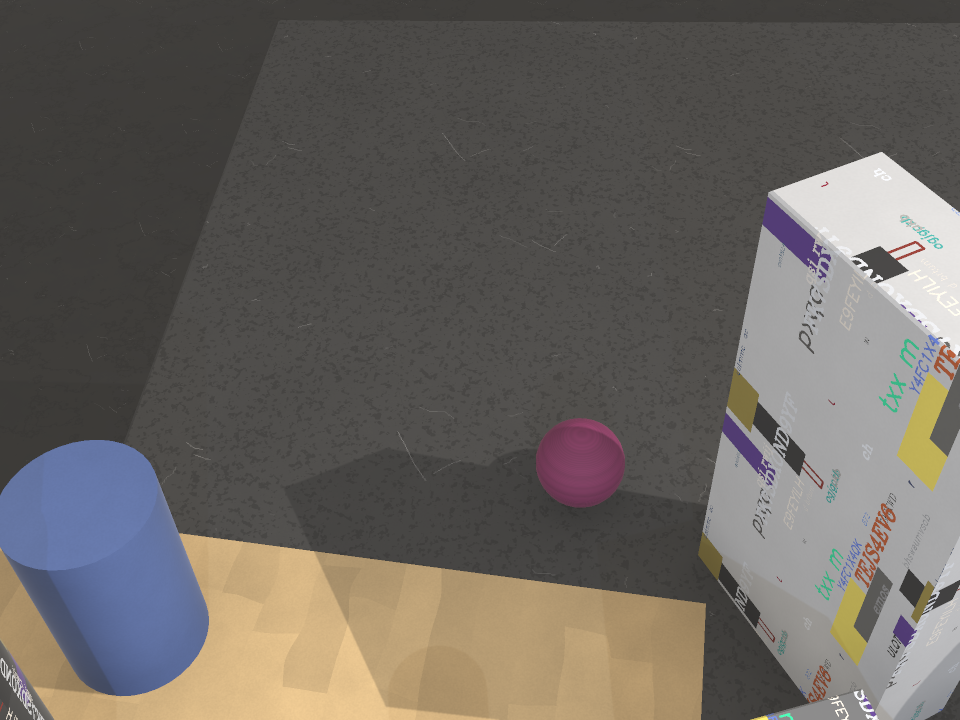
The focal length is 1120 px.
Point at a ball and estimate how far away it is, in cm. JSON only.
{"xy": [580, 462], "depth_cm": 44.1}
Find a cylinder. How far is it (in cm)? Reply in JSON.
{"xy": [105, 565], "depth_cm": 35.8}
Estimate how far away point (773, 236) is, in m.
0.322
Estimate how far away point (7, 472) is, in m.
1.525
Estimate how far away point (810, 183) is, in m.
0.317
